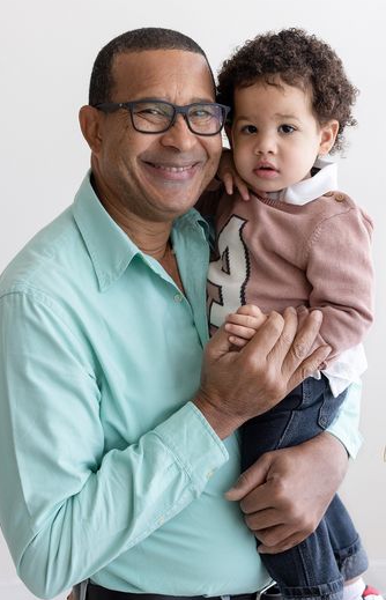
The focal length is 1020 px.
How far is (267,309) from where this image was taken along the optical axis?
1.61 meters

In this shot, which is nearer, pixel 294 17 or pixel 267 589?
pixel 267 589

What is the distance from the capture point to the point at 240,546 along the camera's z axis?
57.8 inches

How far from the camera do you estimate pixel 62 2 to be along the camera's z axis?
3.19m

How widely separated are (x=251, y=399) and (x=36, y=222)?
6.66ft

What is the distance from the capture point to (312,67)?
5.46 ft

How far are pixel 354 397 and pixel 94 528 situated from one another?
592mm

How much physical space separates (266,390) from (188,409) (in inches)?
4.4

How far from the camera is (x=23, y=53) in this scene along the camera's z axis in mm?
3197

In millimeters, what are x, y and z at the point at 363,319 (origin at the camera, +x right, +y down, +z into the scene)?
(268, 31, 1600)

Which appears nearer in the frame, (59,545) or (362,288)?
(59,545)

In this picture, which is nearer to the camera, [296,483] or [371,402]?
[296,483]

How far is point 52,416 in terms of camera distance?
1259mm

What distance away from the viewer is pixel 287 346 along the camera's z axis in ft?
4.74

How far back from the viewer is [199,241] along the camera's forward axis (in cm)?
161

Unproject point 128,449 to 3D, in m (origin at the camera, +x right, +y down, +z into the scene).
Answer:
(-0.08, 0.20, 1.33)

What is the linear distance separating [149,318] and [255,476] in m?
0.28

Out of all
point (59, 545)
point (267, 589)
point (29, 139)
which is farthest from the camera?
point (29, 139)

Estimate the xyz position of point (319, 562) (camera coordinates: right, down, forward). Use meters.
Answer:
(0.20, 0.41, 1.57)

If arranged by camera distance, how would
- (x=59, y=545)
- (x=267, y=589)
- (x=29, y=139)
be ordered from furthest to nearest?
(x=29, y=139) → (x=267, y=589) → (x=59, y=545)

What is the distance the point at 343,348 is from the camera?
61.8 inches

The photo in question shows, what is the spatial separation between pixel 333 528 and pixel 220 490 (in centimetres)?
35

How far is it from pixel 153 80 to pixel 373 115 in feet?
6.87
